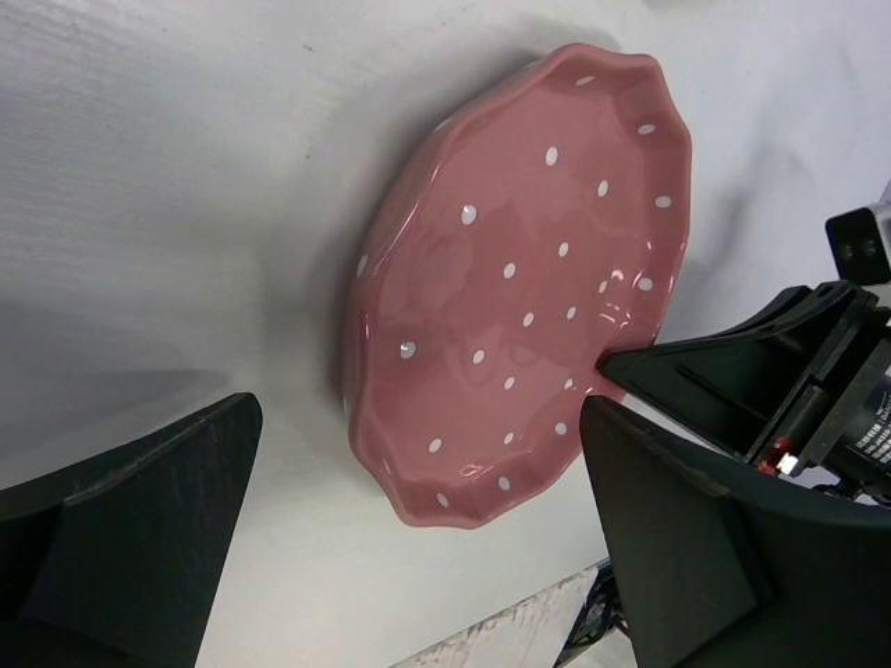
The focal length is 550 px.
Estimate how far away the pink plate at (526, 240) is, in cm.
18.9
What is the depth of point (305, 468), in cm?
19.1
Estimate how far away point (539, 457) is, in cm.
26.8
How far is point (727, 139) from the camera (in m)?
0.30
